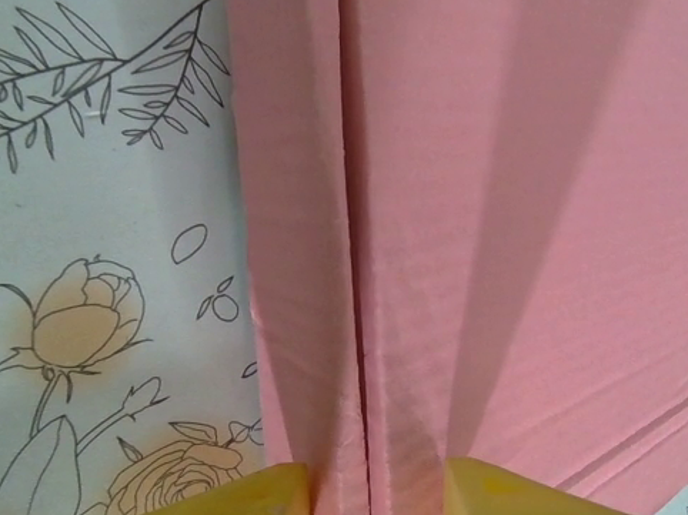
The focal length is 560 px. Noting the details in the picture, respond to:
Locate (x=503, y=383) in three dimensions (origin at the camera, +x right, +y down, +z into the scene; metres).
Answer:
(0.033, 0.026, 0.113)

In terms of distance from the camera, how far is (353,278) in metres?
0.089

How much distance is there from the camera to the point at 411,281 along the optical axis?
0.311 ft

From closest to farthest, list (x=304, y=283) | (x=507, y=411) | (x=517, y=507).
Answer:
(x=517, y=507)
(x=304, y=283)
(x=507, y=411)

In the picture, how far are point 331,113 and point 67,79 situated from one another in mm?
42

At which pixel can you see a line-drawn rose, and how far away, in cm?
[80, 324], 9.2 cm

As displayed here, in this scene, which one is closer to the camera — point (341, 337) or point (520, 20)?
point (341, 337)

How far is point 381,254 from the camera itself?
9.0cm

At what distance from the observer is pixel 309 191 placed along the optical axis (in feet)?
0.284

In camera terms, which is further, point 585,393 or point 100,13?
point 585,393

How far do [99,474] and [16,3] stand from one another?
0.248 ft

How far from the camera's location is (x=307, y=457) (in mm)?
95

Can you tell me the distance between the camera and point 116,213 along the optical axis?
94mm

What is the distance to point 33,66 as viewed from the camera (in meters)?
0.087

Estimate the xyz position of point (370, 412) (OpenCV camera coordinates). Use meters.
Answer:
(0.004, 0.026, 0.093)

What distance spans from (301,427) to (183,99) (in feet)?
0.200

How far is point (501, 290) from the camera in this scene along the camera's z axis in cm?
11.1

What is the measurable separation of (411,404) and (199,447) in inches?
1.63
